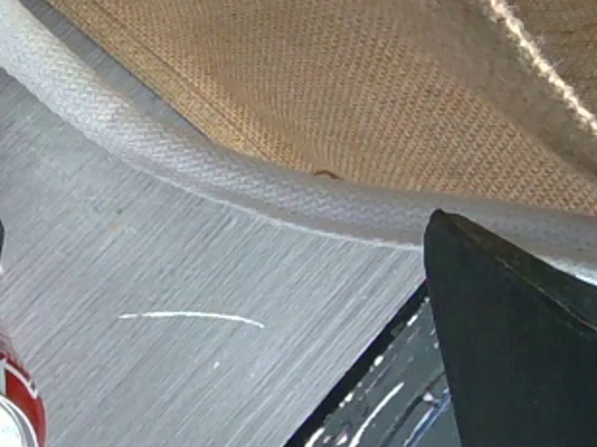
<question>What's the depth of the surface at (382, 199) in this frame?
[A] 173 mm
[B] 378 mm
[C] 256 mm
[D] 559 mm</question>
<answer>[A] 173 mm</answer>
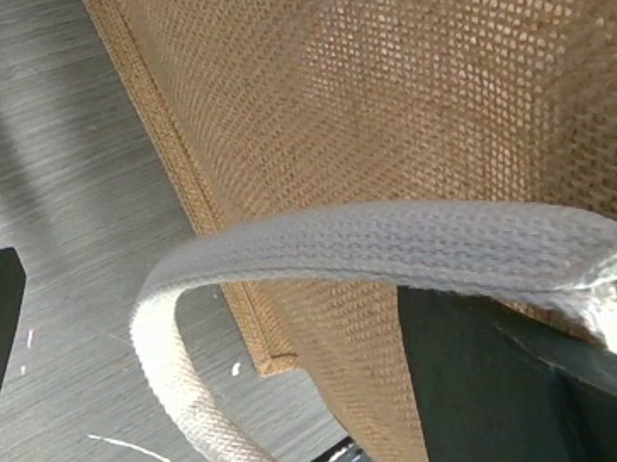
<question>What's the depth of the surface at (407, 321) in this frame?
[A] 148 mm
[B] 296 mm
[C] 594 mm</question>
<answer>[A] 148 mm</answer>
